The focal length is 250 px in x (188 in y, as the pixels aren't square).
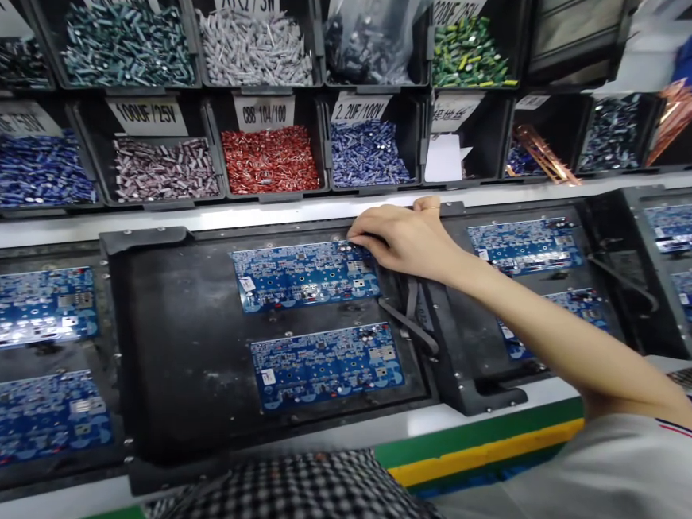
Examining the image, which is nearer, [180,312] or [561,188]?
[180,312]

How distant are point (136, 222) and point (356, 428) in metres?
0.383

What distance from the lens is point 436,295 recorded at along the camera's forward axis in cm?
28.1

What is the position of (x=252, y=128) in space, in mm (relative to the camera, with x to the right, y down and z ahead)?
(-112, -207, 292)

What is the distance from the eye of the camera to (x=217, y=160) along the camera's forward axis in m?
0.242

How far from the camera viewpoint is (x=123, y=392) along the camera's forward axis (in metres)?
0.177

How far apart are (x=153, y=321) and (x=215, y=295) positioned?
72 mm

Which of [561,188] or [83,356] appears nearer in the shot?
[83,356]

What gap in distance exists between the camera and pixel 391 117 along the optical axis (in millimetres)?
344

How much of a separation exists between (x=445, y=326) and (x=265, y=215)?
0.254 meters

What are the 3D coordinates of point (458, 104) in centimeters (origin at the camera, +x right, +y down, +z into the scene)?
(13.3, -25.3, 35.8)

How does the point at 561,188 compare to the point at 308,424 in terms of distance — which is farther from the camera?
the point at 561,188

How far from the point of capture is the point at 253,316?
0.845ft

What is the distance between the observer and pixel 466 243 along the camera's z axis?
1.202 ft

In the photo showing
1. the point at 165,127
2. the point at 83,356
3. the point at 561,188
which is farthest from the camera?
the point at 561,188

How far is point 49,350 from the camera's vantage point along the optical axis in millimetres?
190

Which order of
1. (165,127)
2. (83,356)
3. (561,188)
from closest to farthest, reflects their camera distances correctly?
(83,356), (165,127), (561,188)

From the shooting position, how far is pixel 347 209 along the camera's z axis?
333 mm

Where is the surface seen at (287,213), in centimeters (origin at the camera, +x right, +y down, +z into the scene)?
(-7.0, -7.2, 29.1)

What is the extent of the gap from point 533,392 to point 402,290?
0.224 metres

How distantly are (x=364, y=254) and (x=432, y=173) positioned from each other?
7.53 inches

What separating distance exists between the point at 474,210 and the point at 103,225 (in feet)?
1.444

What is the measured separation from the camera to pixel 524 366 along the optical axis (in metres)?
0.346
